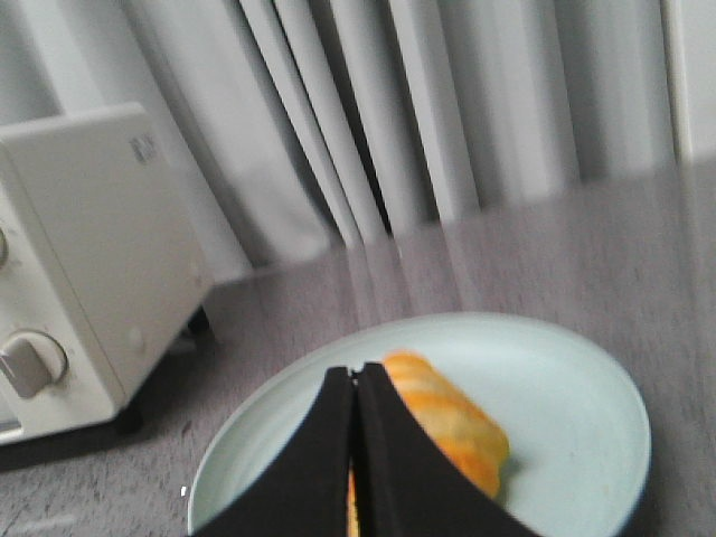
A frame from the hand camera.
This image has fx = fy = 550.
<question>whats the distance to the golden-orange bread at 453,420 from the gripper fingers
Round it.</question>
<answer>5 in.</answer>
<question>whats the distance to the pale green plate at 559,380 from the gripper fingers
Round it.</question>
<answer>8 in.</answer>
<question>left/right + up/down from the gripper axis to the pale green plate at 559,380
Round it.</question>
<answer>Right: 4 in and down: 3 in.</answer>
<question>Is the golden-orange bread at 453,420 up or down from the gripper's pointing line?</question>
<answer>Down.</answer>
